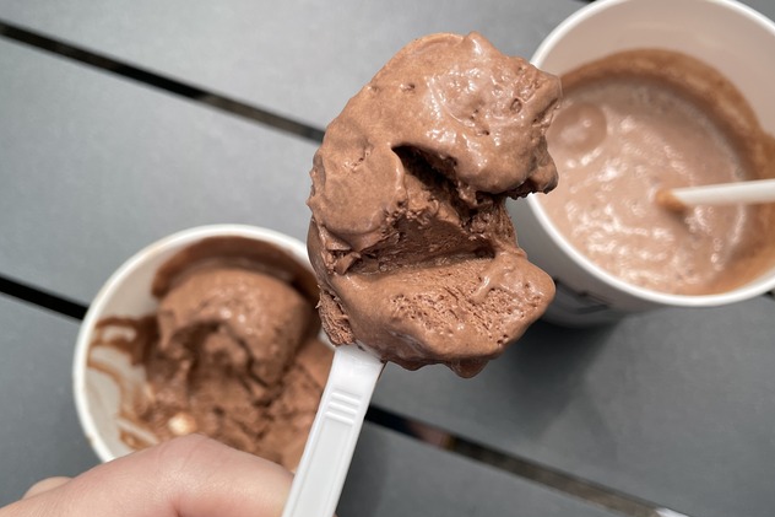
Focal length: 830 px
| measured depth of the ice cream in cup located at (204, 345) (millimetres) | 277 |
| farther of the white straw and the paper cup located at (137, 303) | paper cup |
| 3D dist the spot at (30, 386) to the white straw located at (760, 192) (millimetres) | 256 |
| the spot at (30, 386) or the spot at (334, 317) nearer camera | spot at (334, 317) |
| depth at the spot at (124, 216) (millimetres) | 313 |
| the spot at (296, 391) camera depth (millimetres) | 279 |
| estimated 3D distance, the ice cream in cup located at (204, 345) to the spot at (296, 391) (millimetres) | 34 |
